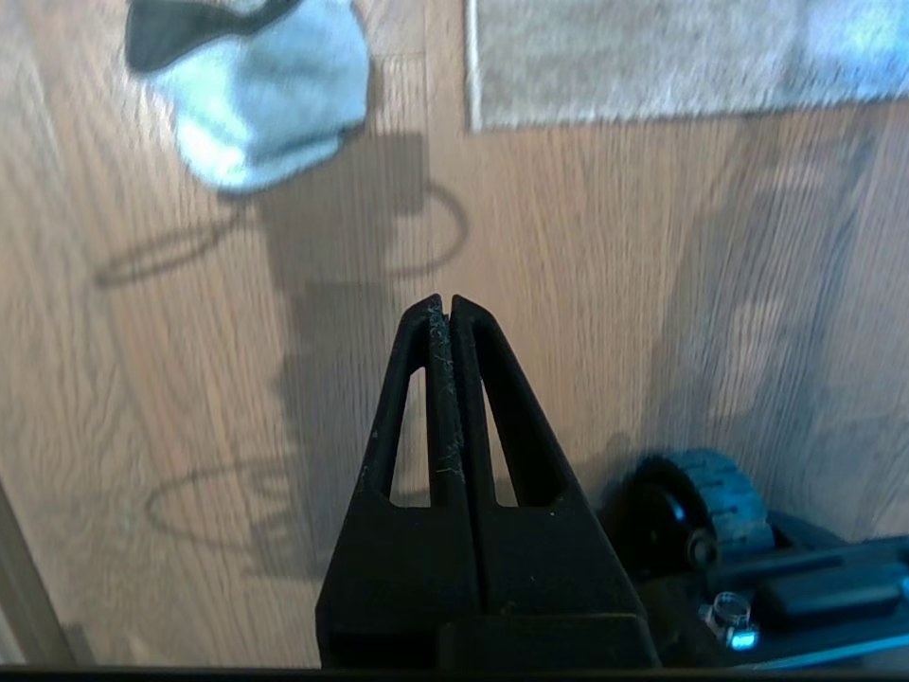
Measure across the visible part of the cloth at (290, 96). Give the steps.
Physical span ≈ 12.6 cm
Opposite edges: (160, 96), (366, 96)
Span in the image = 366 − 160 = 206 px
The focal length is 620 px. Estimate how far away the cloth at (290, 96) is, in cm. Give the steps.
Depth = focal length × physical span ÷ span in the image = 620 × 12.6 ÷ 206 = 37.9 cm
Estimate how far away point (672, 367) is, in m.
0.57
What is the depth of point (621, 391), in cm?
57.6
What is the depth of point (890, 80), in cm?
47.9
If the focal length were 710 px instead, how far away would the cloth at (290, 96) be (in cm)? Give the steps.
Depth = focal length × physical span ÷ span in the image = 710 × 12.6 ÷ 206 = 43.4 cm
